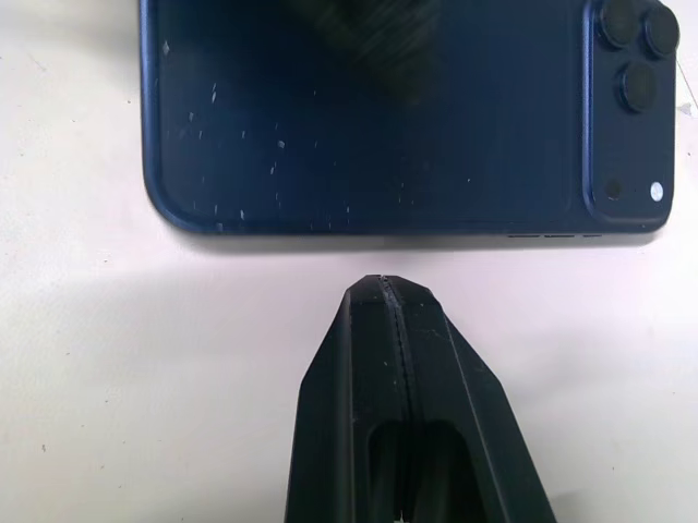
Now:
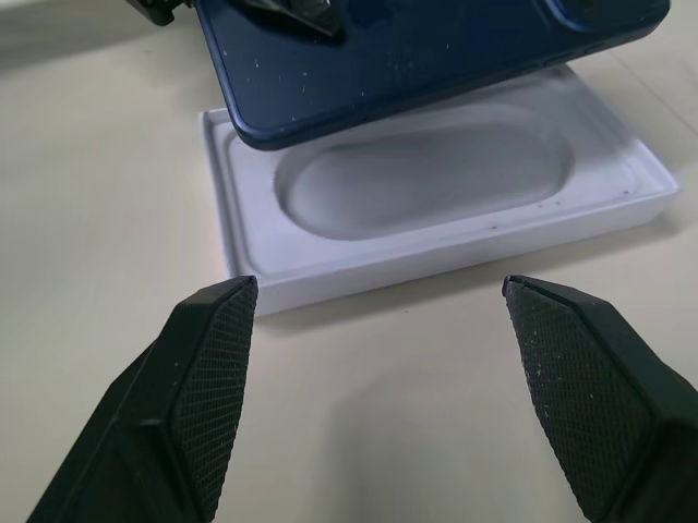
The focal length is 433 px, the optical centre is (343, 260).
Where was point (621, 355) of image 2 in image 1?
on the gripper
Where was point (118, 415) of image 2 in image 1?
on the gripper
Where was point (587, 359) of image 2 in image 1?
on the gripper
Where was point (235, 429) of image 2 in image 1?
on the gripper
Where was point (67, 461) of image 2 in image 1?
on the gripper
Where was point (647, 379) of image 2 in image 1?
on the gripper
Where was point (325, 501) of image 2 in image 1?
out of view
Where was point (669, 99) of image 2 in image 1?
out of view
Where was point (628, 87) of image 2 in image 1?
out of view
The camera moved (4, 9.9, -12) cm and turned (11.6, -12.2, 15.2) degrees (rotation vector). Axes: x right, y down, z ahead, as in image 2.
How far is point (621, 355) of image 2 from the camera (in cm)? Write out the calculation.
Match in image 1: it moves with the camera, so can't triangulate
Estimated depth ≈ 6.5 cm
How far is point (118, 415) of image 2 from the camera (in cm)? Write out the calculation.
Match in image 1: it moves with the camera, so can't triangulate
Estimated depth ≈ 5.8 cm
